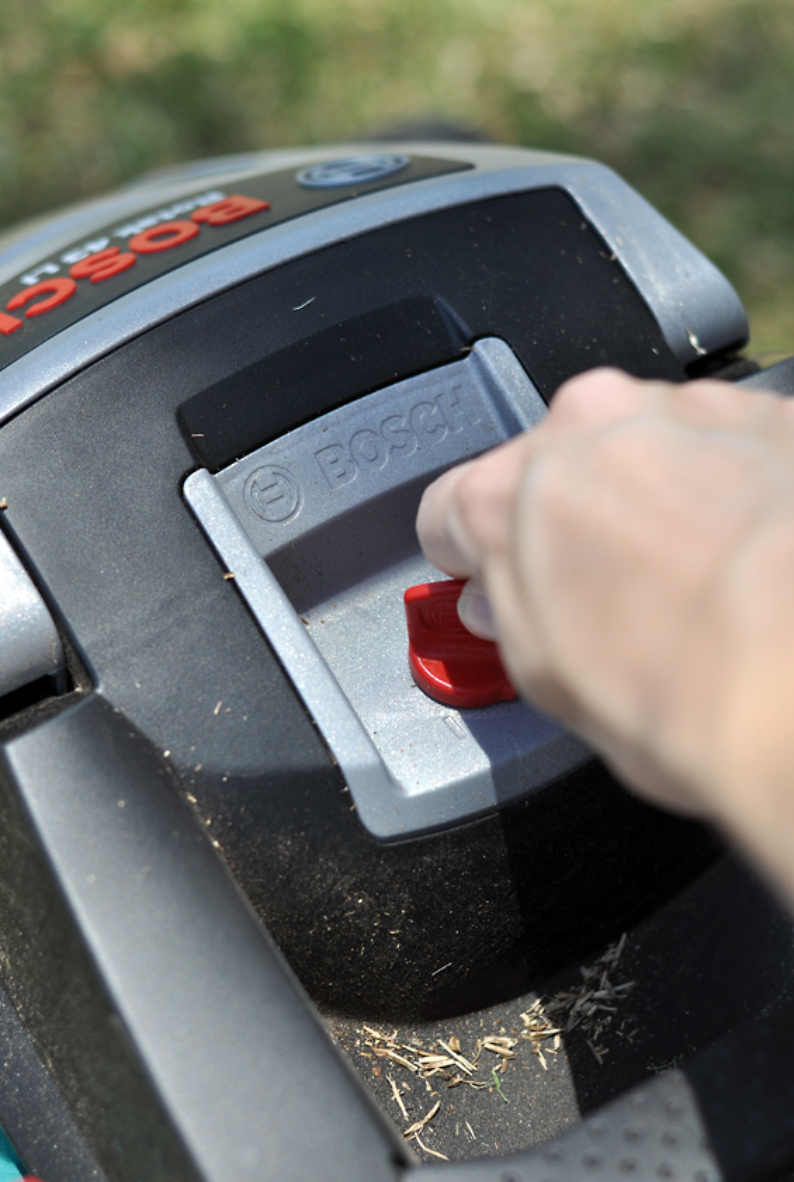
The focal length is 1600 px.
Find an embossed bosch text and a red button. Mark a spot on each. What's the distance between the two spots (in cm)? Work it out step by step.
Embossed bosch text: at (398, 436), depth ≈ 46.9 cm
Red button: at (451, 650), depth ≈ 44.6 cm
Offset in the image plane ≈ 6.4 cm
Depth offset = 46.9 - 44.6 = 2.3 cm
Total distance = √(offset in the image plane² + depth offset²) = √(6.4² + 2.3²) = 6.8 cm
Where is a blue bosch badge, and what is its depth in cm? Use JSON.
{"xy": [352, 170], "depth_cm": 54.3}
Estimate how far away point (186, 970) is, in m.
0.38
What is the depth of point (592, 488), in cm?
32.7
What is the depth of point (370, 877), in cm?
42.3
